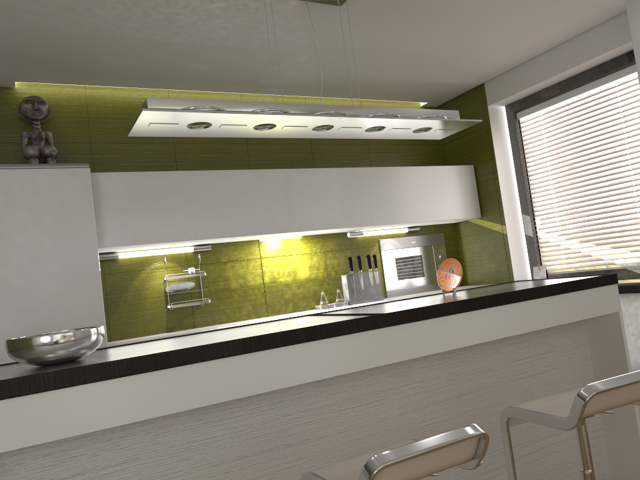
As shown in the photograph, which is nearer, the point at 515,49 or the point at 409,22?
the point at 409,22

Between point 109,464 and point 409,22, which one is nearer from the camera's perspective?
point 109,464

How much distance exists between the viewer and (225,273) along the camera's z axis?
12.4 ft

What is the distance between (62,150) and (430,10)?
231cm

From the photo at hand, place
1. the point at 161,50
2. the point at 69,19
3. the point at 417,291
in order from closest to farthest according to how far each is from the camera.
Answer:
the point at 69,19 < the point at 161,50 < the point at 417,291

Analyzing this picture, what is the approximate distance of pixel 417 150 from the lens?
471 centimetres

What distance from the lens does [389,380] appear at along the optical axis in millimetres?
2394

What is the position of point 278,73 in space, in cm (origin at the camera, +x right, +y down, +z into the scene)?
(-27, -109, 363)

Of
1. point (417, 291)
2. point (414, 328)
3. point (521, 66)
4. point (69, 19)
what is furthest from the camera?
point (417, 291)

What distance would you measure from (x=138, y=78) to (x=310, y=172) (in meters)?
1.24

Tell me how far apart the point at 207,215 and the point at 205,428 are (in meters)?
1.67

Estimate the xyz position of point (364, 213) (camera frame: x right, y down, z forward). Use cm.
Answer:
(32, -19, 397)

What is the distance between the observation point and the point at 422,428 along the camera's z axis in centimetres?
244

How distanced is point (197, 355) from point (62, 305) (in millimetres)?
1408

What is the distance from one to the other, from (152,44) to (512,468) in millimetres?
2664

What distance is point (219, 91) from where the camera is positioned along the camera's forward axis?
3.81 meters

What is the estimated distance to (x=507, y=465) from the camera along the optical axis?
6.91 ft

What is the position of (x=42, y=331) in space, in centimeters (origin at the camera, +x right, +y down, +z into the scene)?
(-140, 46, 281)

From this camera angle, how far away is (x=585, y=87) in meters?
3.81

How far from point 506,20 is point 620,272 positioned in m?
1.80

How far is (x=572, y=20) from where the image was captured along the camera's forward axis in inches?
133

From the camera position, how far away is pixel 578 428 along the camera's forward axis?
79.5 inches

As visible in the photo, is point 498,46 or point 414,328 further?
point 498,46
